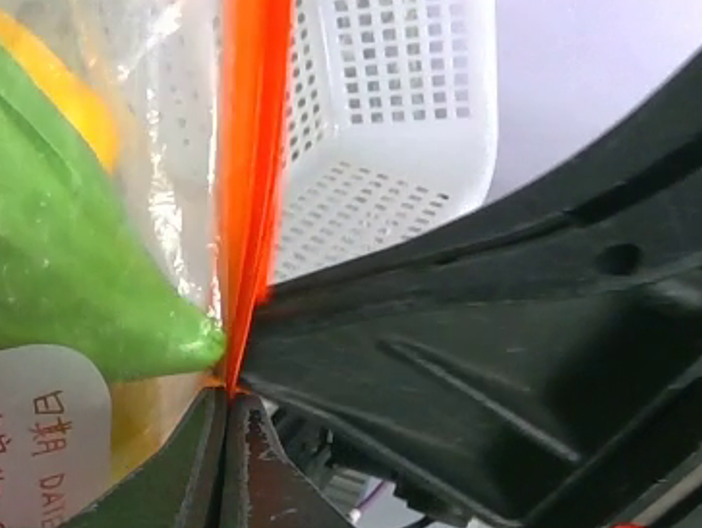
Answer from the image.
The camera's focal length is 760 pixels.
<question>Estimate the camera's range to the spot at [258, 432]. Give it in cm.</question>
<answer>Somewhere near 11.6 cm.</answer>
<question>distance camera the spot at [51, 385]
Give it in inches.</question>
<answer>Approximately 4.9 in.</answer>
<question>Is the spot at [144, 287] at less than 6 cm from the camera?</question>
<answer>no</answer>
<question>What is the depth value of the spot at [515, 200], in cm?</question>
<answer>Estimated at 16.2 cm.</answer>
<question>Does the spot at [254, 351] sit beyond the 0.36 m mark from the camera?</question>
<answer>no</answer>
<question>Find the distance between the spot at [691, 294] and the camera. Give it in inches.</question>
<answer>Close to 5.7 in.</answer>
